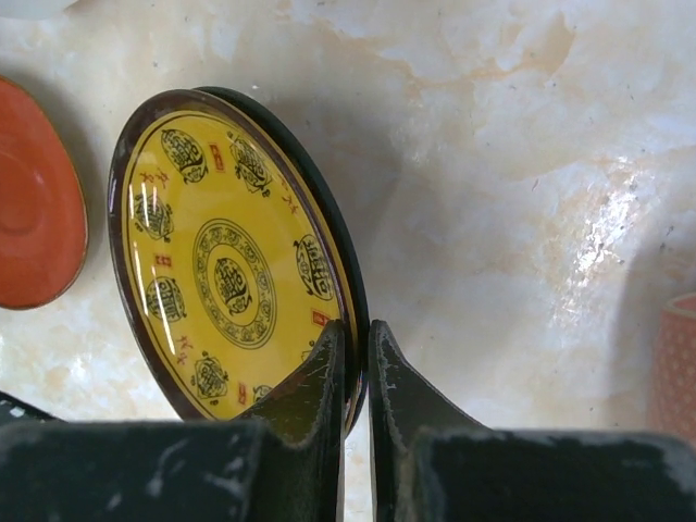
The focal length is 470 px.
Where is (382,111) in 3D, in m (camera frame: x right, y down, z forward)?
(0.014, -0.062, 0.195)

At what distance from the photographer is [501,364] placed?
20.8 centimetres

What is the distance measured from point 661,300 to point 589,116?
7.9 centimetres

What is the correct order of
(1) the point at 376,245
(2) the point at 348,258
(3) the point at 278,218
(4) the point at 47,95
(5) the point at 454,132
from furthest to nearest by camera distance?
(4) the point at 47,95 > (1) the point at 376,245 > (5) the point at 454,132 > (3) the point at 278,218 > (2) the point at 348,258

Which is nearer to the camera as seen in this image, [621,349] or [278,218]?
[278,218]

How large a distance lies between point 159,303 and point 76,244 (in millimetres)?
53

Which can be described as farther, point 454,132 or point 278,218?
point 454,132

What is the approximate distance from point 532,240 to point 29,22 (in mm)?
256

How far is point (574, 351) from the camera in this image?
0.197 meters

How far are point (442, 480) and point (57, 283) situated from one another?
0.269 meters

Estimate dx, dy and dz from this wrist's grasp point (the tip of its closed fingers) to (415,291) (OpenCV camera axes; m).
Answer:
(0.027, -0.007, 0.063)

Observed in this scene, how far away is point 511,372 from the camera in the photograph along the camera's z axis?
0.682 ft

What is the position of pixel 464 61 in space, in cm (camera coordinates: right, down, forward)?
(4.6, -7.7, 18.0)

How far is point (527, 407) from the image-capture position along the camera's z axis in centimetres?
21.0

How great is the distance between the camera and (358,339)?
0.122m

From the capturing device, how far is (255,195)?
16.9 centimetres

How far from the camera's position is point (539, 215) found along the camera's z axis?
0.187 meters

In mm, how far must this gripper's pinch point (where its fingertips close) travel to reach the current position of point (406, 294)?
68

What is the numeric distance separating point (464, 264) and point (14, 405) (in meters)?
0.305

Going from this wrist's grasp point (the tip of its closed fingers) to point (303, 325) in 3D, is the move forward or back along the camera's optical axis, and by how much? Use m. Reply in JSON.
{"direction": "forward", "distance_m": 0.020}

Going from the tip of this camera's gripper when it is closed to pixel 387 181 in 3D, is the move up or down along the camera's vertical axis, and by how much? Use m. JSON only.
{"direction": "up", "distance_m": 0.056}

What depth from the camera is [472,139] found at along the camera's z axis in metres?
0.187

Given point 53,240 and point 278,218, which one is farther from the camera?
point 53,240

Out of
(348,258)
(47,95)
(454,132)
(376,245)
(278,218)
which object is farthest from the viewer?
(47,95)

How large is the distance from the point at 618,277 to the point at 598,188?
0.038 metres

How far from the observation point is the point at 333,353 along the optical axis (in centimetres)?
11.1

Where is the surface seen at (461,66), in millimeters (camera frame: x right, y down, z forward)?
(44, -76, 181)
